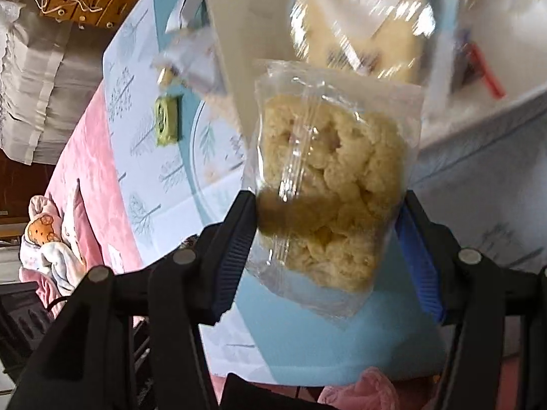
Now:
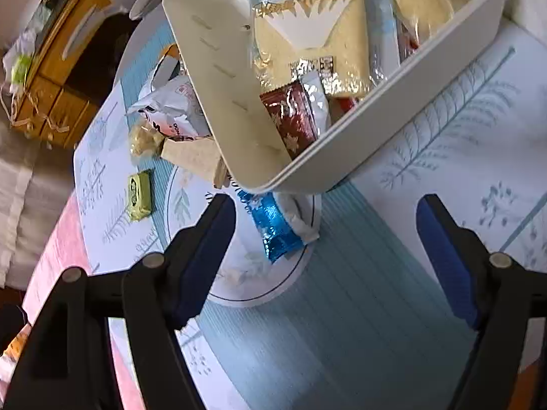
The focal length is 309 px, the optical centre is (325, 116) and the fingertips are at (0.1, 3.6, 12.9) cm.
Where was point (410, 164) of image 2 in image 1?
[432, 176]
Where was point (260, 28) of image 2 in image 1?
out of view
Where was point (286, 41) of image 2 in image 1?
[327, 21]
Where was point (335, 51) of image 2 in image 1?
[382, 46]
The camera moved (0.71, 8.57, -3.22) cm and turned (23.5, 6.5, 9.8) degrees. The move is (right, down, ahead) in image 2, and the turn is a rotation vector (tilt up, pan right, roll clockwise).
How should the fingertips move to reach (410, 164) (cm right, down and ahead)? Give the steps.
In image 1: (432, 176)
Lens distortion: small
Corrected for the turn = (432, 176) rotated by (-23.5, -6.5, -9.8) degrees = (430, 301)
Parallax in y = 301 - 164 = 137 px
Pixels from centre = 301 - 116 = 185 px
Depth = (focal length * move down - pixels from centre * move ahead) / parallax = (309 * 8.57 - 185 * (-3.22)) / 137 = (2648.13 - (-595.7)) / 137 = 3243.83 / 137 = 23.7 cm
Right of the camera ≈ 6.7 cm
Down from the camera ≈ 3.9 cm
Offset = (right, down, depth) - fingertips = (6.7, 3.9, 23.7) - (0.1, 3.6, 12.9) = (6.6, 0.3, 10.8) cm
Between the fingers? no
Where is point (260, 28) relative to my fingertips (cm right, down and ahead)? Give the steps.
In image 1: out of view, so can't triangulate
Depth ≈ 27.9 cm
Right of the camera ≈ -6.2 cm
Down from the camera ≈ -8.3 cm
Offset = (right, down, depth) - fingertips = (-6.2, -8.3, 27.9) - (0.1, 3.6, 12.9) = (-6.3, -11.9, 15.0) cm
Between the fingers? no
